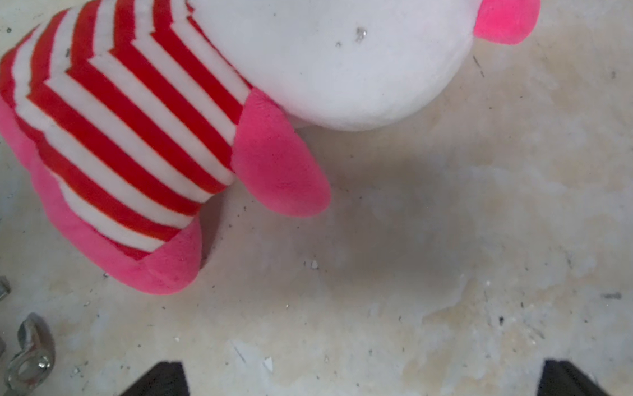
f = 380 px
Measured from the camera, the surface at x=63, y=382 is 188 mm away.
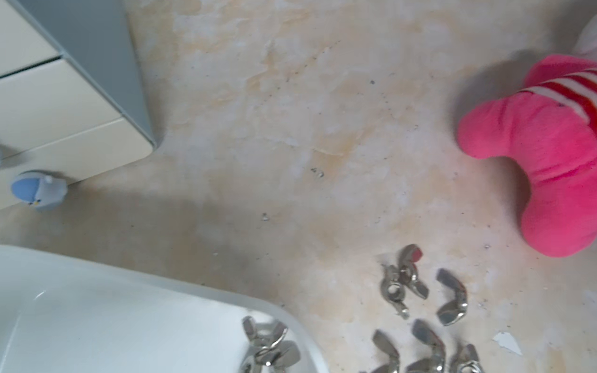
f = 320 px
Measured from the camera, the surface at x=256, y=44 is 288 mm away.
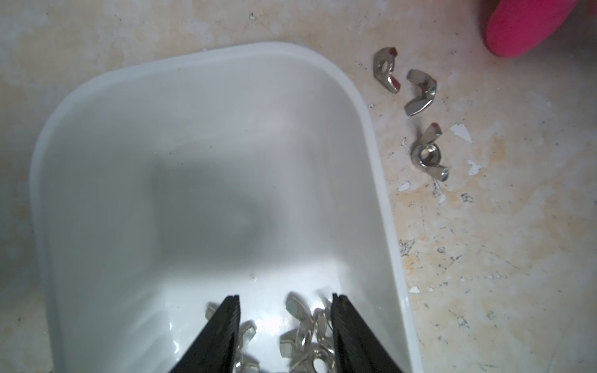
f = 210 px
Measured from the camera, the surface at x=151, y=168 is 159 mm away.
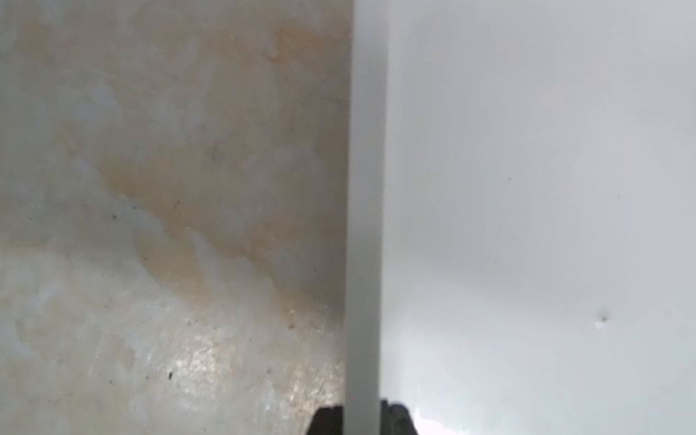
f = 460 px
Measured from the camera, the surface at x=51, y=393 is 148 mm away.
